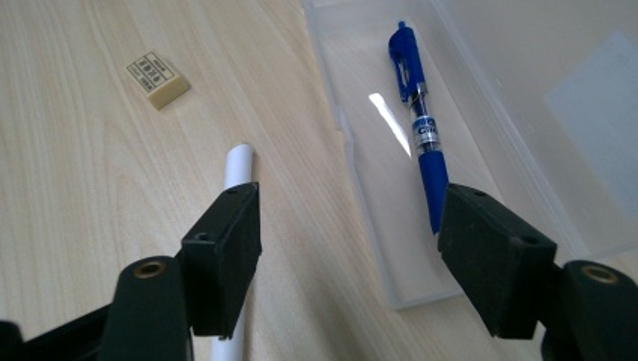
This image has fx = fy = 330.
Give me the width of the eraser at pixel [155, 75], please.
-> 2.0 cm
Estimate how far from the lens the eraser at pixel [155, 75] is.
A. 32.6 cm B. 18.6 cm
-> B. 18.6 cm
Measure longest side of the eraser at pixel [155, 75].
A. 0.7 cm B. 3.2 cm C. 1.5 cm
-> B. 3.2 cm
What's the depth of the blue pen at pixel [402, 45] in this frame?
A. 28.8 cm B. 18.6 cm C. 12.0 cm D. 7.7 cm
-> B. 18.6 cm
